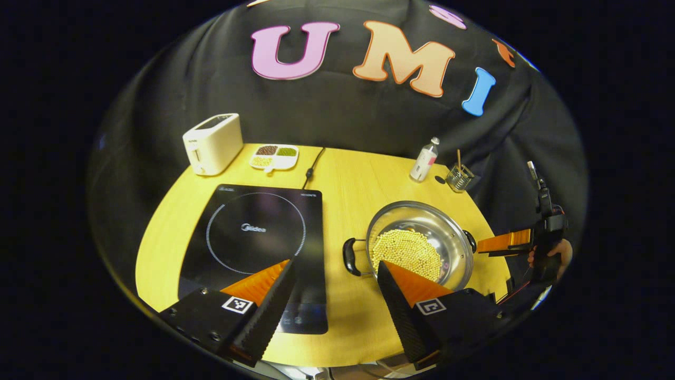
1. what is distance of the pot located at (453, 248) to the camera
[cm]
Approximately 29.6 cm
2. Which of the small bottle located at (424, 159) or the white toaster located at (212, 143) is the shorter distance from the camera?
The white toaster
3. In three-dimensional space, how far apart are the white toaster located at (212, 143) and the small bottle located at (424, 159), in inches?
Approximately 25.7 in
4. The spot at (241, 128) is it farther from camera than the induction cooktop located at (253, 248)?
Yes
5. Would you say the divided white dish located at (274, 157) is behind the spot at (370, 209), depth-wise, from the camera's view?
Yes
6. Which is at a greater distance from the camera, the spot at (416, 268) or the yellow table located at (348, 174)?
The yellow table located at (348, 174)
